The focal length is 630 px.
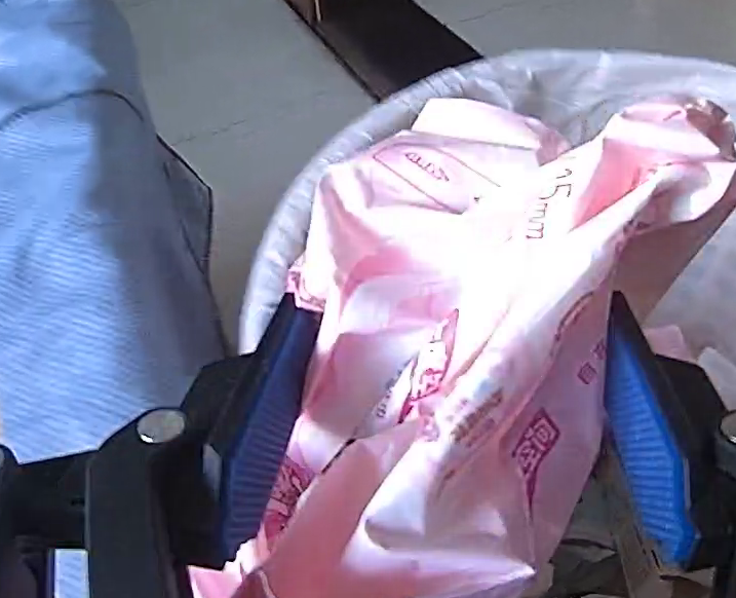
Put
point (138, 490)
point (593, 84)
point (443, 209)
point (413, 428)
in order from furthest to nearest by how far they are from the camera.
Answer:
point (593, 84) → point (443, 209) → point (413, 428) → point (138, 490)

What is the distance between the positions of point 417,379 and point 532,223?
0.105ft

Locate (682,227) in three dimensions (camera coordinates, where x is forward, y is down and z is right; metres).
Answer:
(0.102, -0.011, 0.056)

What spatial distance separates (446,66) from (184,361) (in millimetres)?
1027

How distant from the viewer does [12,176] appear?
21.3 cm

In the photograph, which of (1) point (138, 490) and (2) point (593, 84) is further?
(2) point (593, 84)

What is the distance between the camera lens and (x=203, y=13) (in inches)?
50.18

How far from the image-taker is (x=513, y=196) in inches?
4.24

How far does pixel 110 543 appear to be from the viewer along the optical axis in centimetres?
6.2

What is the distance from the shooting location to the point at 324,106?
1050 mm

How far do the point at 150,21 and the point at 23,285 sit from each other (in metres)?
1.312

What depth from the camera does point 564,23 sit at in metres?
1.206

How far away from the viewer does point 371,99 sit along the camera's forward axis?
1.052m

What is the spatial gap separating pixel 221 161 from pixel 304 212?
32.18 inches

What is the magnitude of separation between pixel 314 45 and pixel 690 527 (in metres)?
1.231

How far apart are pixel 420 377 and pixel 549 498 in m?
0.030

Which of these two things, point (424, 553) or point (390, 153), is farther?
point (390, 153)

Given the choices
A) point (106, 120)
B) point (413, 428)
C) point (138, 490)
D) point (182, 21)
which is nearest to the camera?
point (138, 490)

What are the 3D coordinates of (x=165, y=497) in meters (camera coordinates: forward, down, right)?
(0.073, 0.025, -0.025)

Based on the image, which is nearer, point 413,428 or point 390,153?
point 413,428

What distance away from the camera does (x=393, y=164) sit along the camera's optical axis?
0.123m

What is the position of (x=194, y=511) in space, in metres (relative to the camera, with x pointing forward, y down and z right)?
(0.076, 0.028, -0.022)

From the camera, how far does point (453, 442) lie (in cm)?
8.3
